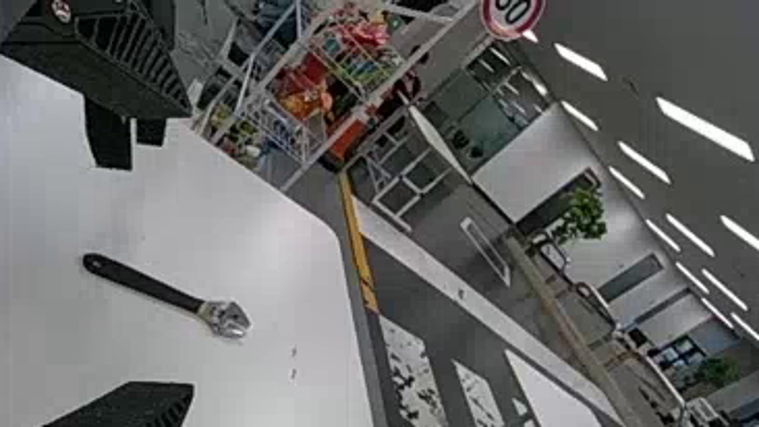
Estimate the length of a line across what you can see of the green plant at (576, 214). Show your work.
Actual size: about 71.6 cm
Opposite edges: (574, 192), (580, 237)
Apparent size = sqrt((580 - 574)^2 + (237 - 192)^2) = 45 px
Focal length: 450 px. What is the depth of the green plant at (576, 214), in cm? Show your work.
Distance from the camera = focal length * actual size / apparent size = 450 * 71.6 / 45 = 716.0 cm
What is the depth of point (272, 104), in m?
1.35
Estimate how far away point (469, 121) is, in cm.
656.6
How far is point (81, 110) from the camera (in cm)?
59.9
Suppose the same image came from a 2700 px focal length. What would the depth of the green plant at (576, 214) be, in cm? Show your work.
Distance from the camera = focal length * actual size / apparent size = 2700 * 71.6 / 45 = 4296.0 cm
